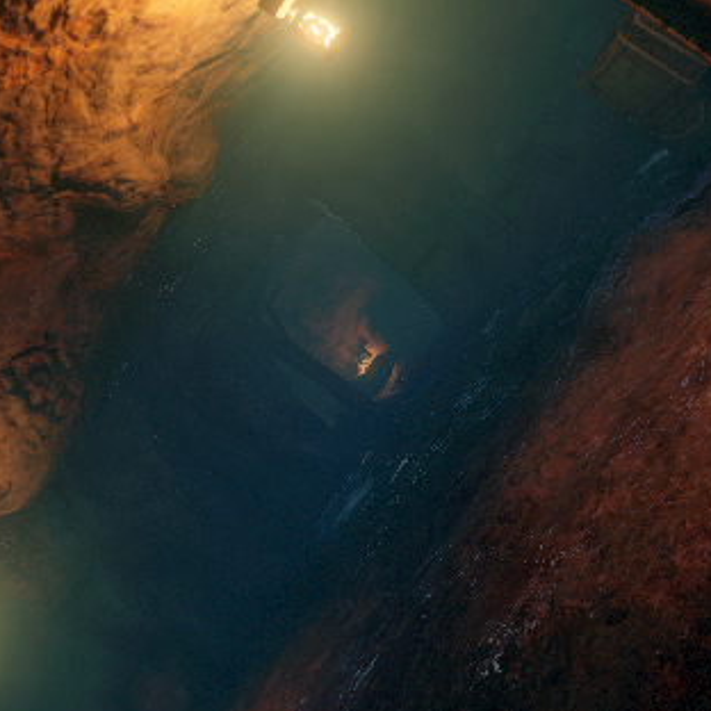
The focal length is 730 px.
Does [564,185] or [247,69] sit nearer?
[247,69]

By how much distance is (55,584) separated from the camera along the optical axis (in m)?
12.1

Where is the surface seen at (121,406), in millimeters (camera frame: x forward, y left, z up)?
(14483, 4864, -1070)

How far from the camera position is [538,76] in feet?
44.0

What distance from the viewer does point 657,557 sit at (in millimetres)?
4569

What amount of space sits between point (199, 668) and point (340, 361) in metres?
14.1

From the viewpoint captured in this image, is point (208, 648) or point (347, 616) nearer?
point (347, 616)

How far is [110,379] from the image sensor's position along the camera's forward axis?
38.6 ft

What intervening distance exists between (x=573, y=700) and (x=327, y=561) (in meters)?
8.28

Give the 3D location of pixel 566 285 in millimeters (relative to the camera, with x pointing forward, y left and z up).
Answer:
(11014, -2824, 966)

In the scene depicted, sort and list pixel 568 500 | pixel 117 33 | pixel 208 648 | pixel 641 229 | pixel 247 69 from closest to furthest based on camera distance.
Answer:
pixel 117 33, pixel 568 500, pixel 247 69, pixel 641 229, pixel 208 648

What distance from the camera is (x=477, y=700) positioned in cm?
509

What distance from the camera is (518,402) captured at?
905 centimetres

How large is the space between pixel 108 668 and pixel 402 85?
39.4 feet

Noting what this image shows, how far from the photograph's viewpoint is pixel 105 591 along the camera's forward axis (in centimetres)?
1346

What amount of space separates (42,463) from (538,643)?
25.5 feet

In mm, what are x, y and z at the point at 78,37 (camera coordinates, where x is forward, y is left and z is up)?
(5160, 2065, 2373)

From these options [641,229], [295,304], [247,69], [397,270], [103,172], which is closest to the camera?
[103,172]

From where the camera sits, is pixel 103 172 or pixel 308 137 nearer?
pixel 103 172

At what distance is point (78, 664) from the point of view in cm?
1303

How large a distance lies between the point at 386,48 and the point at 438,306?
4.95 meters

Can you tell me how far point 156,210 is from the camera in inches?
332

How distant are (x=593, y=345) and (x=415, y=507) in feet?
9.03
